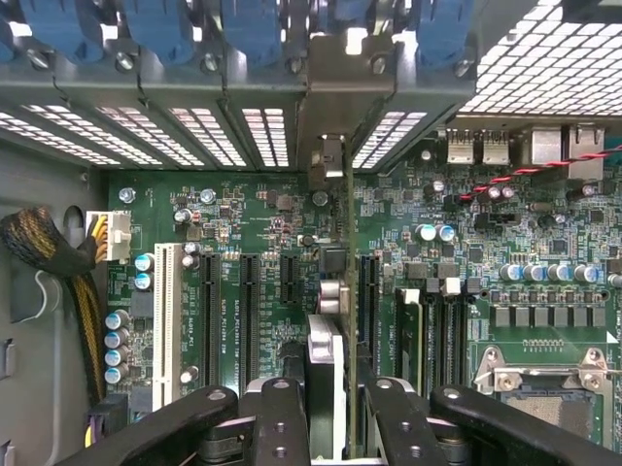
(1) Where in the image can you see the green motherboard?
Solution: (263, 218)
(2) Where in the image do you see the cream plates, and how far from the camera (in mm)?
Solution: can't see any cream plates
(3) Which of the spot at pixel (253, 164) and the spot at pixel (374, 36) is at the front, depth-wise?
Solution: the spot at pixel (374, 36)
(4) Tell me the distance from the viewpoint to the spot at pixel (530, 359). In mm, please.
Solution: approx. 203 millimeters
